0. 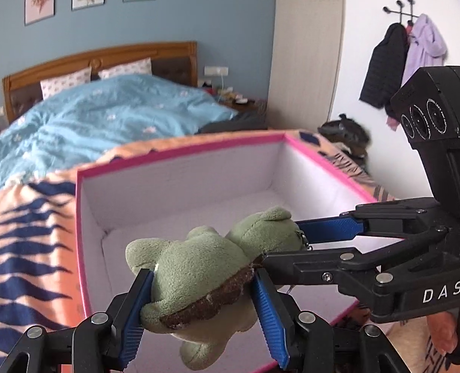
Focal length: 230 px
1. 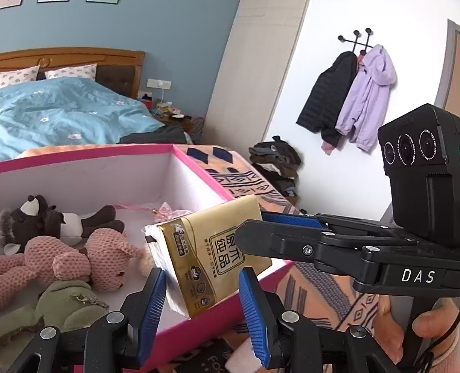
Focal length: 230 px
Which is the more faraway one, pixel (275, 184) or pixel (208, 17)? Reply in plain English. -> Of the two, pixel (275, 184) and pixel (208, 17), the farther is pixel (208, 17).
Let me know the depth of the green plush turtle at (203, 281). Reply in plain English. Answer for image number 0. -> From the lens, the green plush turtle at (203, 281) is about 0.094 m away.
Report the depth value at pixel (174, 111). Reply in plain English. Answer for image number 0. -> The camera sees pixel (174, 111) at a depth of 1.114 m.
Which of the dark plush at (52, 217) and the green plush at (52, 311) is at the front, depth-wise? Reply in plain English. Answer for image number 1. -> Of the dark plush at (52, 217) and the green plush at (52, 311), the one in front from the camera's view is the green plush.
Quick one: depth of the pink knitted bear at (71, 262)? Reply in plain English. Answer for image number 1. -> From the lens, the pink knitted bear at (71, 262) is about 0.149 m away.
